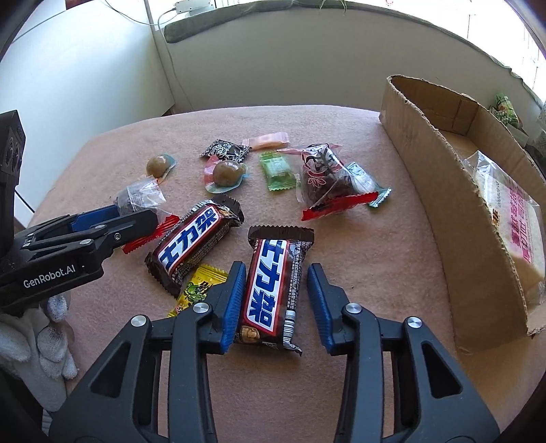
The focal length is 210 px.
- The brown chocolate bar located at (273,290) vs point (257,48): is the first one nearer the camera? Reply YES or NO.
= YES
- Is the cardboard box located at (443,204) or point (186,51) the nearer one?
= cardboard box located at (443,204)
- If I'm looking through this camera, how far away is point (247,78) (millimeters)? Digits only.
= 549
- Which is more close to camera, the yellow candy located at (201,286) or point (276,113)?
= yellow candy located at (201,286)
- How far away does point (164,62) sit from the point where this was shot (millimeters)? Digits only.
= 509
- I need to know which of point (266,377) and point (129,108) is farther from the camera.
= point (129,108)
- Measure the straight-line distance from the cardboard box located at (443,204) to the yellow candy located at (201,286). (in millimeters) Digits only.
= 165
